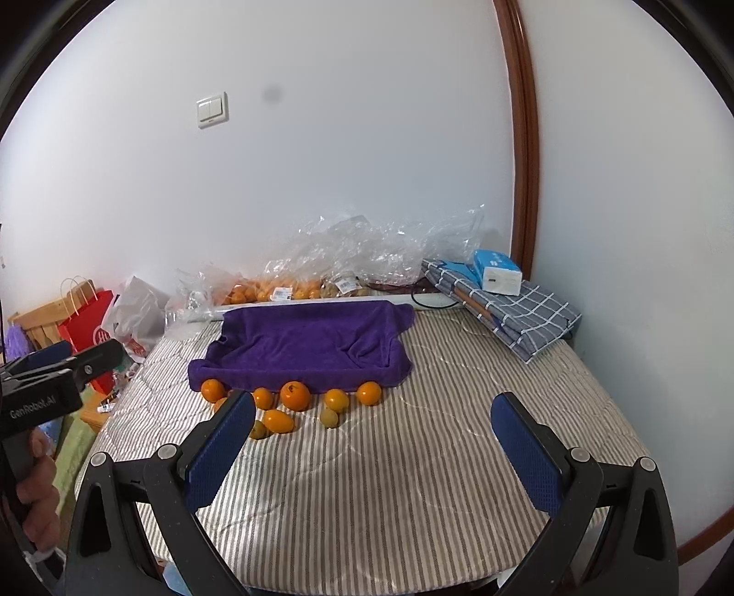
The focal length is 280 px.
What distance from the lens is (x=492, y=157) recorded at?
616 mm

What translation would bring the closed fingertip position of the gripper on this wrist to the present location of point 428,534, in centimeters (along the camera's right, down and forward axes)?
(5.7, 19.1, 8.9)

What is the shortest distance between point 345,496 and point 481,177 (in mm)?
745

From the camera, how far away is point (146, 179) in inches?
21.69

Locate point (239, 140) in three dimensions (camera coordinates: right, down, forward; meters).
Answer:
(-0.331, -0.427, 0.552)

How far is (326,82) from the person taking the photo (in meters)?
0.51

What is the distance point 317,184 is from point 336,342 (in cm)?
39.3

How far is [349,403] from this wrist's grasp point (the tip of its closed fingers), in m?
0.28

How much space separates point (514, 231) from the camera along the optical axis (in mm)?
711

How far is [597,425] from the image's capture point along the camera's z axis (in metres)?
0.29

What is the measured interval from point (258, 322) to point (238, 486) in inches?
14.22

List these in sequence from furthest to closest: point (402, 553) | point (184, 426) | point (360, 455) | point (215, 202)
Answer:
point (215, 202)
point (184, 426)
point (360, 455)
point (402, 553)

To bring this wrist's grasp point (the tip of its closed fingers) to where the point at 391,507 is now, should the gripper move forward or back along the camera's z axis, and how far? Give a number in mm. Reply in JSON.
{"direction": "forward", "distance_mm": 122}

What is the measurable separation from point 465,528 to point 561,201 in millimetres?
671

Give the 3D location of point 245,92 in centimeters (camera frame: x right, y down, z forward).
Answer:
(-31.3, -54.4, 48.9)

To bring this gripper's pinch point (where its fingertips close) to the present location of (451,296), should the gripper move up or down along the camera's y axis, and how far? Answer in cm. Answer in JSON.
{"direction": "up", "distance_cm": 6.7}

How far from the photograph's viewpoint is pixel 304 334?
0.54 meters

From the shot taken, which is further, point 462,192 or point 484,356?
point 462,192

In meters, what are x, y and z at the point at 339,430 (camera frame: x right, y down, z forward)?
(-0.043, 0.157, 0.349)

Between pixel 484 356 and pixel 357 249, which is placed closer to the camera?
pixel 484 356

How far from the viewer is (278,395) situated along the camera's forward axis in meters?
0.41

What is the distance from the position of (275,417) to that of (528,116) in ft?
2.79

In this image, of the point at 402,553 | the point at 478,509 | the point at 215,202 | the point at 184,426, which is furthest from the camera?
the point at 215,202

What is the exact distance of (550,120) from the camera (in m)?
0.46

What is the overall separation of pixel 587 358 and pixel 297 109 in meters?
0.88

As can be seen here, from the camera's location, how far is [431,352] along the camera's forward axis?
1.570ft

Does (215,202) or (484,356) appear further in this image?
(215,202)
